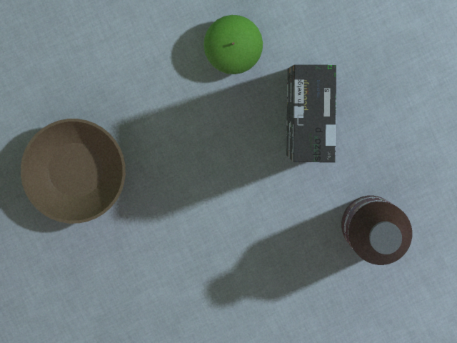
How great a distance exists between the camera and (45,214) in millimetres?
1771

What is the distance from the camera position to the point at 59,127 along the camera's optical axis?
177.7 cm

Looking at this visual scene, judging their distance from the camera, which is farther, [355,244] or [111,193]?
[111,193]

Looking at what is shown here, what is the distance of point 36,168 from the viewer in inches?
70.43

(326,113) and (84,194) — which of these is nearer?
(326,113)

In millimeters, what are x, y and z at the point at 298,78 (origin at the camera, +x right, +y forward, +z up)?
(65, 1601, 86)

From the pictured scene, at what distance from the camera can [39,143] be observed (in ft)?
5.845

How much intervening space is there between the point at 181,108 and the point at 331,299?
9.98 inches

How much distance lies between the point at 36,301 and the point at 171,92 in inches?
10.22

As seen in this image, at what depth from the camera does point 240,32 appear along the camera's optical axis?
174.3 cm

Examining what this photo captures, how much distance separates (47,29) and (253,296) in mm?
350

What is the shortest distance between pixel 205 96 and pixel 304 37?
0.120m

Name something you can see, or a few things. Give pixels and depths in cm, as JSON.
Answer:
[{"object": "box", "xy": [311, 113], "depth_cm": 160.2}]

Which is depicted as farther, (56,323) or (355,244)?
(56,323)

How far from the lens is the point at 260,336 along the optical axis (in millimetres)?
1810

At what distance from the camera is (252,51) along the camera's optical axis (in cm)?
174.8

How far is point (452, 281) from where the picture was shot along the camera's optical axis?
1807 millimetres

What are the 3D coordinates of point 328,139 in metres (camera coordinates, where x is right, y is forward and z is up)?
(0.092, 1.603, 0.029)
